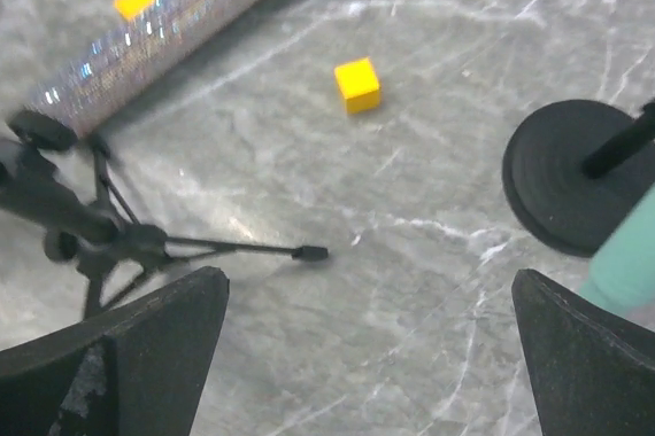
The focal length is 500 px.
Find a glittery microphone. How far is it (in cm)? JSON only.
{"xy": [138, 52], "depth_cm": 32.9}
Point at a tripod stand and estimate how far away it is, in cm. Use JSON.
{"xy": [98, 236], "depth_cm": 22.6}
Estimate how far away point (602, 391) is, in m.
0.088
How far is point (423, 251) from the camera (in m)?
0.336
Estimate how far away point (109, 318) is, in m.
0.102
